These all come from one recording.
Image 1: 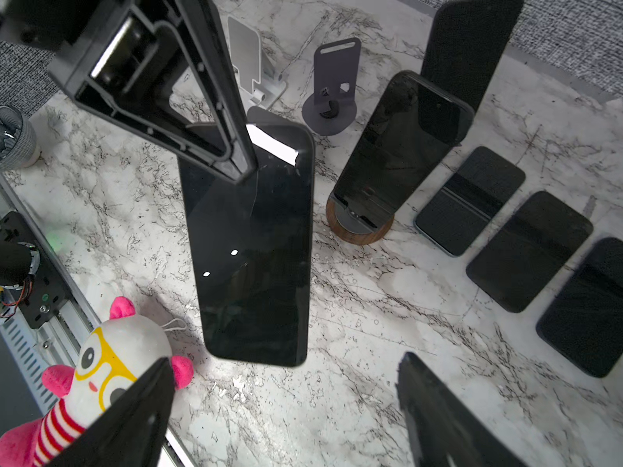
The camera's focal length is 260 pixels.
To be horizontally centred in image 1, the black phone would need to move left.
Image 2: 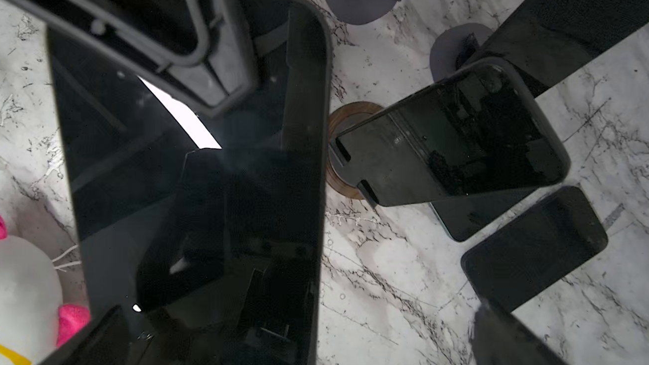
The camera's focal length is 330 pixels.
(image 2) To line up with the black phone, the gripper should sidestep right.
